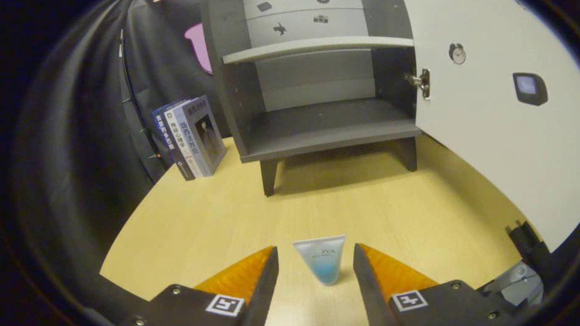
The small grey cabinet at x=310, y=66 — depth? Use metres.
Answer:
Approx. 0.527 m.
depth of pixel x=403, y=155 relative to pixel x=389, y=129, how much more
Use metres.
Answer:
Approx. 0.059 m.
depth from camera for the wooden table at x=212, y=220
Use metres.
Answer:
Approx. 0.417 m.
please estimate depth for pixel x=314, y=229
Use metres.
Answer:
Approx. 0.337 m.
camera to pixel x=318, y=83 distance pls
Use metres.
Answer:
Approx. 0.559 m.
